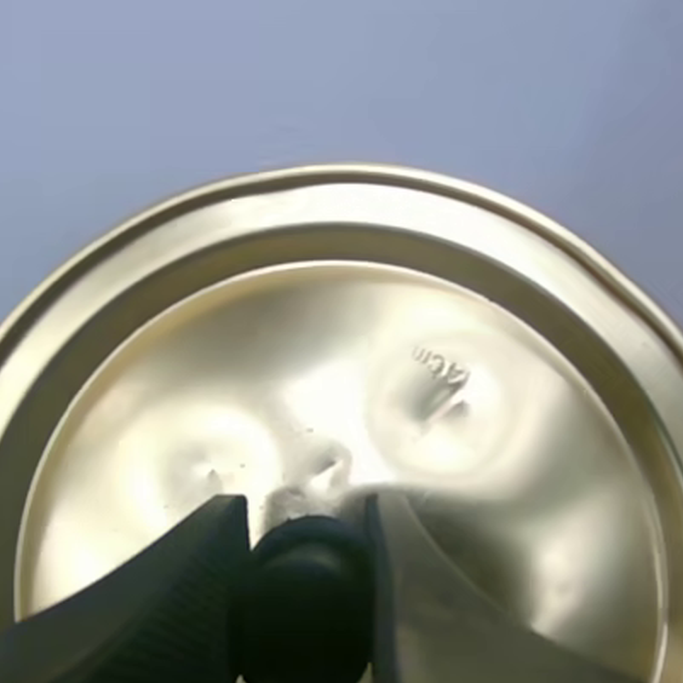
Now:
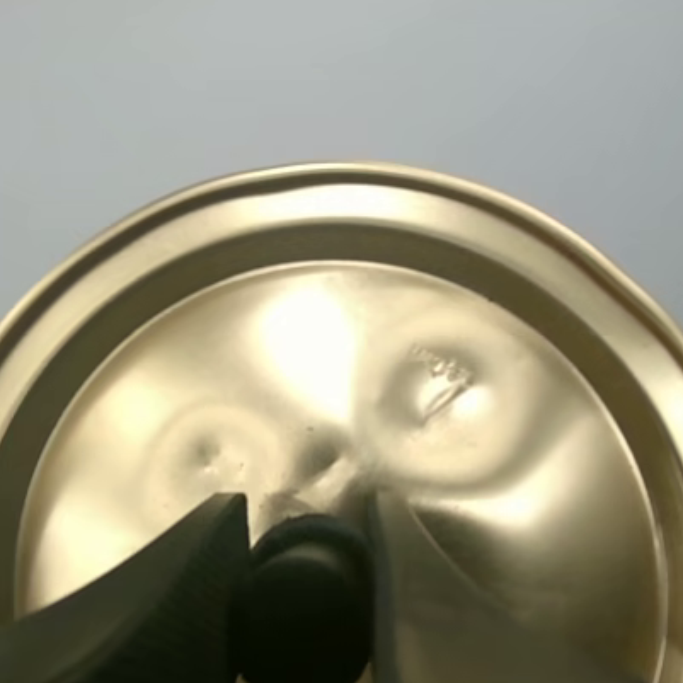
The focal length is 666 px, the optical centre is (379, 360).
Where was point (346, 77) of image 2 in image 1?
out of view
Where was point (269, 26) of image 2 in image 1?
out of view
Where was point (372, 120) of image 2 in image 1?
out of view
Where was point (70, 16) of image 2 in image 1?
out of view
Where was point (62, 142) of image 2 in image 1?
out of view
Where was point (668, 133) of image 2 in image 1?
out of view
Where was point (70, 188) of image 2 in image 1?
out of view
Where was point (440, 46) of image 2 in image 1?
out of view
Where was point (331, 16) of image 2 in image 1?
out of view
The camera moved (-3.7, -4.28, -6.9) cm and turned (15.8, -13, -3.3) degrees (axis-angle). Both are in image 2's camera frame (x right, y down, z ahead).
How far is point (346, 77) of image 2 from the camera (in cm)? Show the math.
Match in image 1: out of view, so can't triangulate
Depth ≈ 36.8 cm
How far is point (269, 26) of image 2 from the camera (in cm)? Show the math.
Match in image 1: out of view, so can't triangulate
Depth ≈ 36.2 cm
